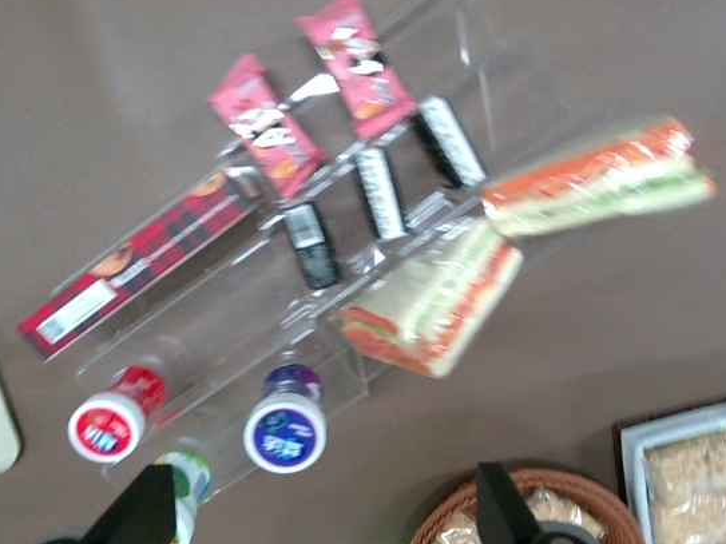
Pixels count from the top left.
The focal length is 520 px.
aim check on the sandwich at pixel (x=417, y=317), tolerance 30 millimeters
No
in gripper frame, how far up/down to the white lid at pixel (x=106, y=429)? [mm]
Down: 91 millimeters
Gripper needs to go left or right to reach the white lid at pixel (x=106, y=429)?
Left
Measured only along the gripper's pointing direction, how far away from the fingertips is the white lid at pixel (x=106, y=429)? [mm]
Roughly 247 millimeters
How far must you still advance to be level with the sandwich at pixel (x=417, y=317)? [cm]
Roughly 17.6 centimeters
